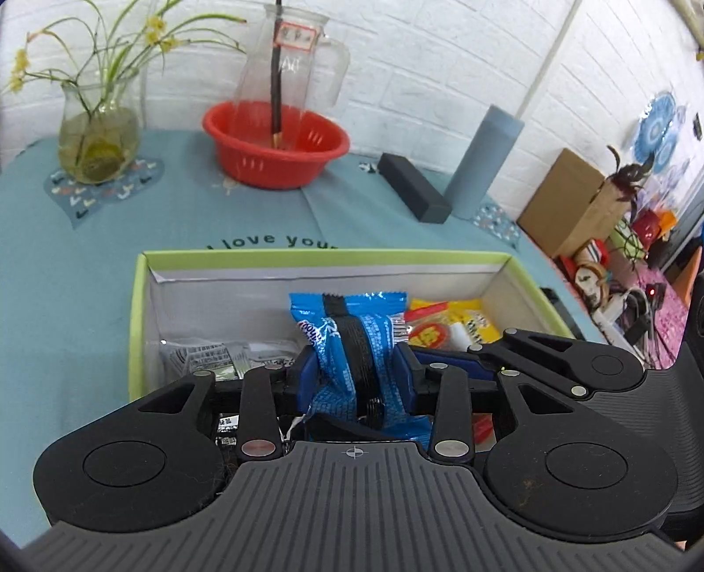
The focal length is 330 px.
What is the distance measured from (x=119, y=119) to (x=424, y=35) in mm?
445

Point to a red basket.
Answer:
(277, 145)

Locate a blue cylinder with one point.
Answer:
[483, 163]

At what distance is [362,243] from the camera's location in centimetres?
35.5

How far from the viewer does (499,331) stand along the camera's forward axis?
0.276 meters

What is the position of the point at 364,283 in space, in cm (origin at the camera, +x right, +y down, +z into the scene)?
(0.3, 0.4, 21.7)

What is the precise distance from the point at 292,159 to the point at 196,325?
206 mm

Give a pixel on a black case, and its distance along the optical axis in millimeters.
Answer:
[414, 187], 447 millimeters

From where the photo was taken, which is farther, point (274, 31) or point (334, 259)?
point (274, 31)

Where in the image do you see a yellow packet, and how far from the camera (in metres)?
[458,326], 0.221 metres

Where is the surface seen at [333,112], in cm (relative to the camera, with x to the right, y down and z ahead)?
(-4.0, -25.8, 47.3)

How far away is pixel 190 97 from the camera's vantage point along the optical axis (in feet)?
1.233

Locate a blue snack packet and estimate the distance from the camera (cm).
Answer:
[352, 335], 14.0 cm

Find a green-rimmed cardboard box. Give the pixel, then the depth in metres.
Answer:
(136, 308), 0.118 metres

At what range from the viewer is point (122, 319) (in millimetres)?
196

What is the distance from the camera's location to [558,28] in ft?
1.357

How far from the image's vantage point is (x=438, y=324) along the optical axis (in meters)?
0.219

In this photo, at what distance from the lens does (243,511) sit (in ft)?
0.139

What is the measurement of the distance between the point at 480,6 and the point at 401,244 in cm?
43.3

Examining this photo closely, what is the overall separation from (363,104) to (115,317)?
1.503ft

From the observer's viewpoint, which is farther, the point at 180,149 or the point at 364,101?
the point at 364,101

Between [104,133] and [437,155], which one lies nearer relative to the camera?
[104,133]

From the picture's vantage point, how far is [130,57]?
22.9 centimetres
